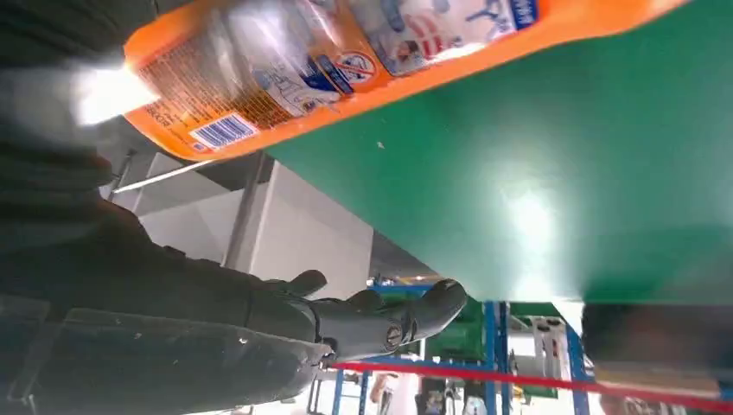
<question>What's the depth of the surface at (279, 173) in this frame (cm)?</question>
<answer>The camera is 119.6 cm from the surface at (279, 173).</answer>
